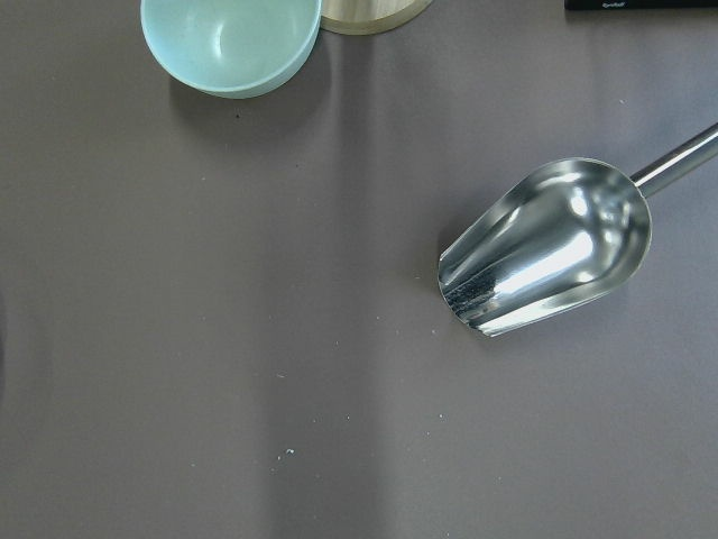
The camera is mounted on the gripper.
Checking: how far is point (183,449) from point (489,219)?
1) 6.6 inches 2) 20.4 inches 3) 36.0 inches 4) 11.6 inches
4
Checking: how far is point (121,257) from point (145,185)?
1) 2.5 inches 2) 1.3 inches
1
Checking: how far is point (456,34) from point (169,285)?
1) 8.0 inches 2) 12.0 inches 3) 5.4 inches
2
Taking 33 inches as the threshold, is point (660,29) beyond it from the camera?
1) Yes 2) No
2
What is the depth value of point (169,285)?
1) 16.5 inches 2) 10.2 inches
1
